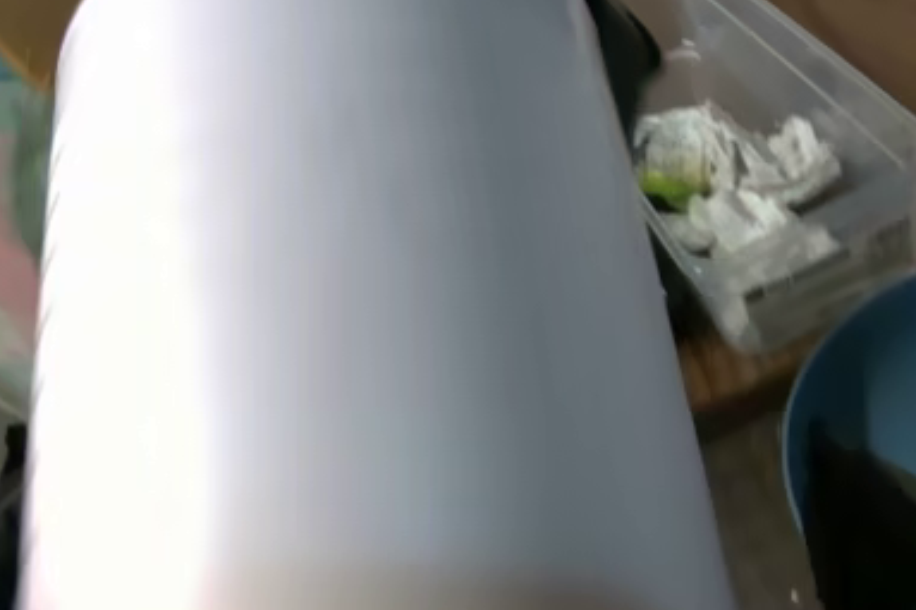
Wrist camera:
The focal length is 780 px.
If motion from the green packet seen at 668,185's position to the cup seen at 347,278's position continued one more equal step, would it end up to the right or left of the cup seen at 347,278? left
If the camera were pointing due north, would the cup seen at 347,278 be west or east of the green packet seen at 668,185? west
If you slide a sheet of paper down over the printed photo from its top edge, which of the cup seen at 347,278 or the green packet seen at 668,185 gets hidden first? the green packet
If rows were numbered upward starting from the bottom edge, which of the cup seen at 347,278 or the green packet seen at 668,185 would be in a lower-numbered row? the cup
Towing the green packet seen at 668,185 and the cup seen at 347,278 away from the lens together, is the green packet seen at 668,185 the trailing one? no
